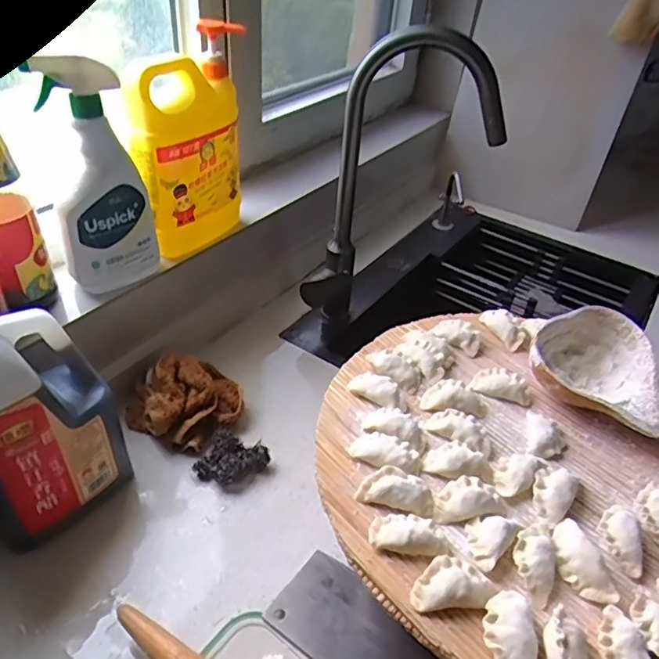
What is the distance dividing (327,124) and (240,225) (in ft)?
0.850

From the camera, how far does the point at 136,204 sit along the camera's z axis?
0.636 m

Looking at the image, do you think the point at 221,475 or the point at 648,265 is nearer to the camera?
the point at 221,475

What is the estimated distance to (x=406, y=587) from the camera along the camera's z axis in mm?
433

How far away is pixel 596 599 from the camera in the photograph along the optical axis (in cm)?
43.6

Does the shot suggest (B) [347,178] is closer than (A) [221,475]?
No

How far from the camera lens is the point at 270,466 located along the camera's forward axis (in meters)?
0.659

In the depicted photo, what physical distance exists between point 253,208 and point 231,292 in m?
0.230

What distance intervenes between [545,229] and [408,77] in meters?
0.458

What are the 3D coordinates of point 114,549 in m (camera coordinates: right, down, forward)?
(-0.218, 0.222, 0.562)

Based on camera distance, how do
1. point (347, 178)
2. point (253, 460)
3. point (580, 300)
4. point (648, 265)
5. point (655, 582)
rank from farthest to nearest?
point (648, 265) → point (580, 300) → point (347, 178) → point (253, 460) → point (655, 582)

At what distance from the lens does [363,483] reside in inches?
19.40

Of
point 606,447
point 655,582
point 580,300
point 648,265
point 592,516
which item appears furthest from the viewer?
point 648,265

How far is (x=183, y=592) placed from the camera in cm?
53.5

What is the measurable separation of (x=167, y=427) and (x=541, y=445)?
0.414 meters

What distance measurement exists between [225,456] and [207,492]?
0.144ft

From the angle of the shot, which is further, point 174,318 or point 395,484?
point 174,318

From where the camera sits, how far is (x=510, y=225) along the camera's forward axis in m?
1.148

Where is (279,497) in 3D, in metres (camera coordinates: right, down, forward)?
(-0.057, 0.192, 0.634)

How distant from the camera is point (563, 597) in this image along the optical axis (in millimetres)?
444

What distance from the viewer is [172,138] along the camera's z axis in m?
0.639

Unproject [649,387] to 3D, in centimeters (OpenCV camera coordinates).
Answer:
(33.2, 6.0, 57.6)

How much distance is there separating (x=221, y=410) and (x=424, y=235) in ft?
2.122
